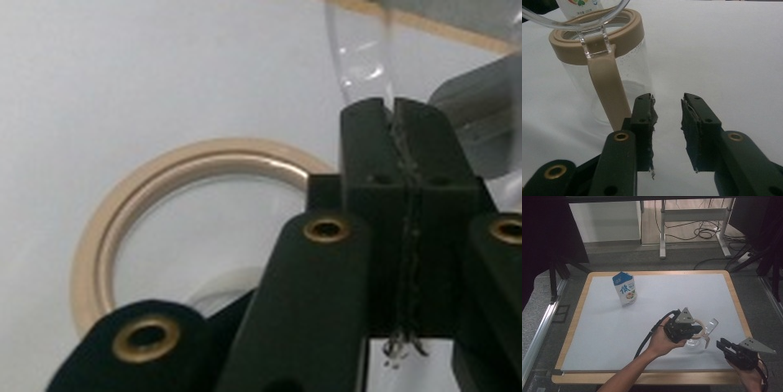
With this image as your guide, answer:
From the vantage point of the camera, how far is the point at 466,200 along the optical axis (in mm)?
83

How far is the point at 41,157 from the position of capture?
0.969 feet

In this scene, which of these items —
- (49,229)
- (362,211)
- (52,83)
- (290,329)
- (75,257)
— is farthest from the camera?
(52,83)

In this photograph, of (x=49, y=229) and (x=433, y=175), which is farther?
(x=49, y=229)

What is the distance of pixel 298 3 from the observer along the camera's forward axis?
35.6 cm

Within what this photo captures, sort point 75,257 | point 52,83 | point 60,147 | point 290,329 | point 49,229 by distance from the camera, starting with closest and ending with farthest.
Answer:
point 290,329 < point 75,257 < point 49,229 < point 60,147 < point 52,83

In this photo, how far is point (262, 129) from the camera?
0.298 metres

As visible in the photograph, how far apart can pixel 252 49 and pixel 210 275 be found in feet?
0.482

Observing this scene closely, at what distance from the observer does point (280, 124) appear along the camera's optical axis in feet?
0.984

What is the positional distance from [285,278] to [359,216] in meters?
0.017

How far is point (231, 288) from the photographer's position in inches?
9.82

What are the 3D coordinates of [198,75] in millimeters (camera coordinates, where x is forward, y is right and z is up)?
(323, -34, 69)

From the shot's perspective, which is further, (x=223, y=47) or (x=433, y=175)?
(x=223, y=47)

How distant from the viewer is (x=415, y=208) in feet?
0.276

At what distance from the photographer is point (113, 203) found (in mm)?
164

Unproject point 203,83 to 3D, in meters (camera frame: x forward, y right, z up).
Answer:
(0.320, -0.031, 0.064)

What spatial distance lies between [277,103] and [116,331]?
25.2 cm

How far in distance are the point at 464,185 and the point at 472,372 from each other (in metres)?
0.027

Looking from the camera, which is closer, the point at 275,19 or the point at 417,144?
the point at 417,144

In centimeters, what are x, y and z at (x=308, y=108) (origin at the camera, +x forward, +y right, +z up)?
(30.4, 2.7, 4.8)

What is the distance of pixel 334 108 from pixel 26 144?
0.520 feet

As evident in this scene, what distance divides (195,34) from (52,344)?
0.630 feet

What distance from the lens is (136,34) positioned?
345 mm
